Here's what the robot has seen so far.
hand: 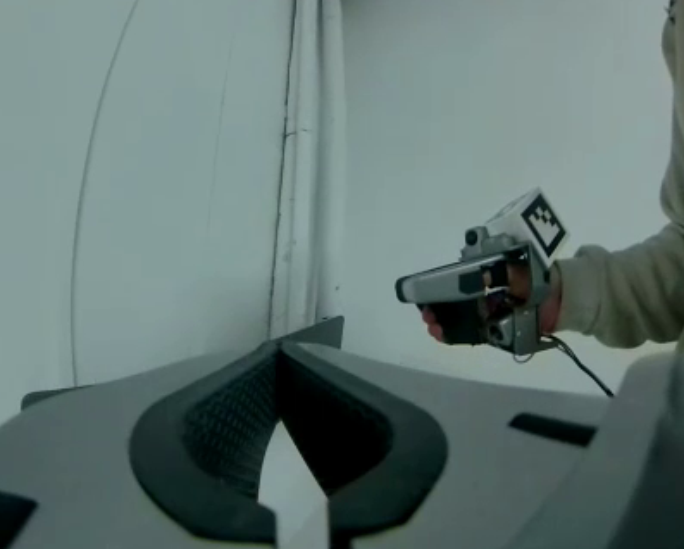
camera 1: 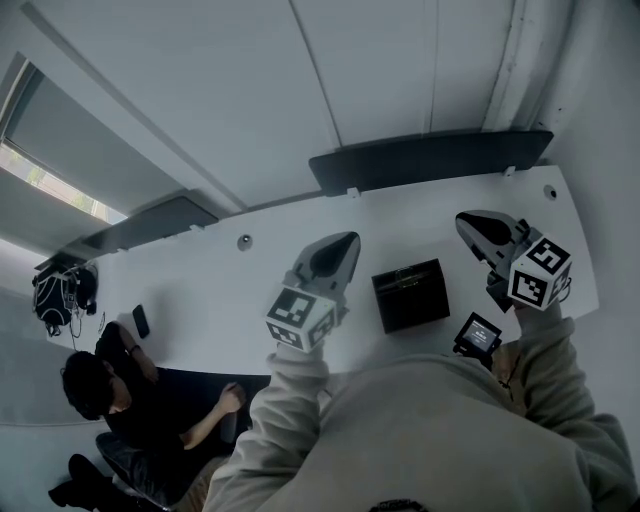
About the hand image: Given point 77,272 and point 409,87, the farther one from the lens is point 409,87.
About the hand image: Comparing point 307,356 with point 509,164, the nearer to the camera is point 307,356.
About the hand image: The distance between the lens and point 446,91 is 90.4 cm.
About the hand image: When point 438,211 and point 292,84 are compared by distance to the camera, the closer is point 292,84.
